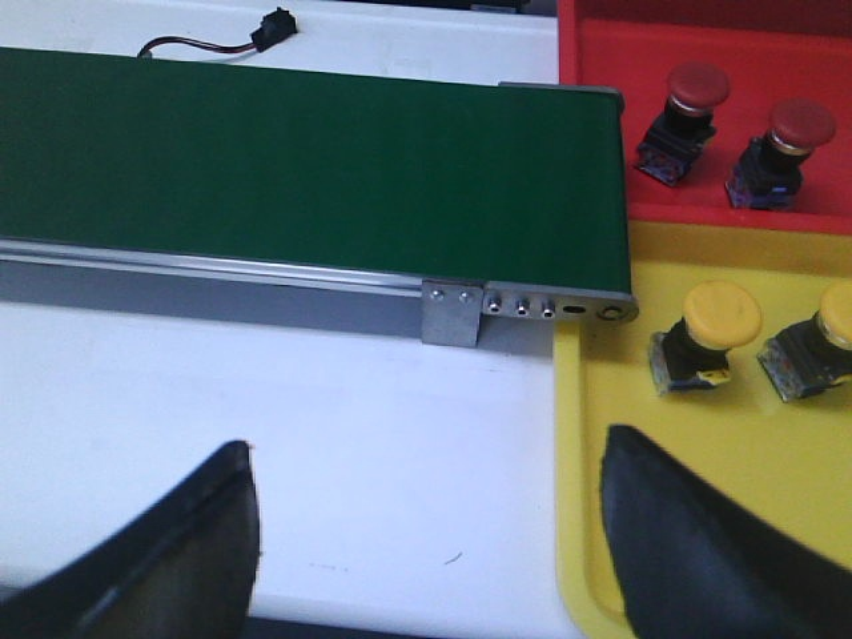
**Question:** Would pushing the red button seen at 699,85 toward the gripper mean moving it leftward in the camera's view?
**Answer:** yes

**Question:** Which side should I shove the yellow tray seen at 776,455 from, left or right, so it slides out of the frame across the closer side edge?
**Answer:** left

